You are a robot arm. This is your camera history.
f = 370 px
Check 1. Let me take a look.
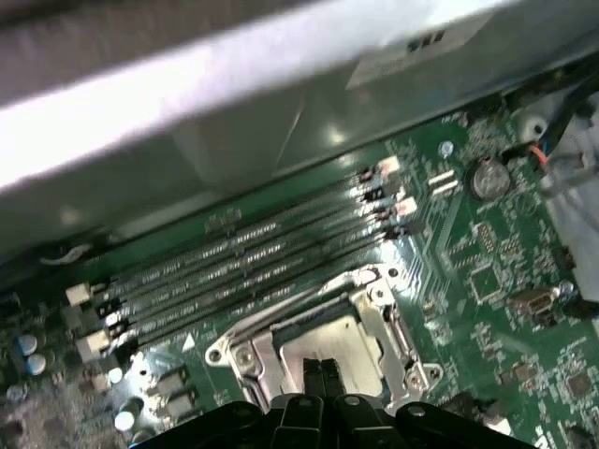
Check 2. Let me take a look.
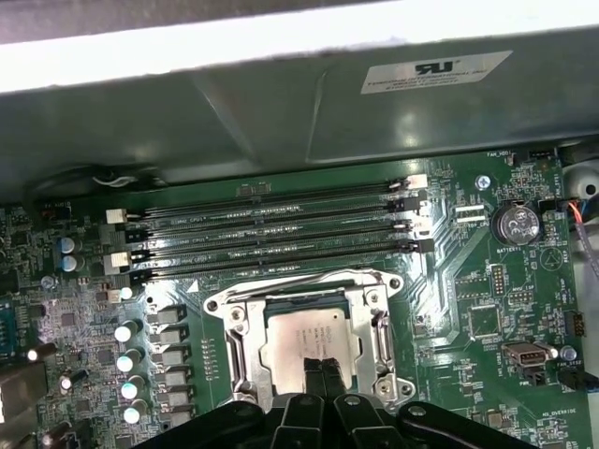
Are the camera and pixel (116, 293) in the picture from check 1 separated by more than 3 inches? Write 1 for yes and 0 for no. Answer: 1
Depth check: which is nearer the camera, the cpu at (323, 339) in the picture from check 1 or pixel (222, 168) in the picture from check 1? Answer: Pixel (222, 168) in the picture from check 1
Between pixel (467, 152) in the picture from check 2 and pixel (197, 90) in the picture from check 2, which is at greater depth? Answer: Pixel (467, 152) in the picture from check 2
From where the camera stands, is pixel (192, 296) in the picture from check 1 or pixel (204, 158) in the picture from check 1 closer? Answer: Pixel (204, 158) in the picture from check 1
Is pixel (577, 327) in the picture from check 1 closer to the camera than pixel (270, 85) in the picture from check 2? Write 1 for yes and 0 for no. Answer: 0
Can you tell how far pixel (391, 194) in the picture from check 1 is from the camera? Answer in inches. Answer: Around 6.7 inches
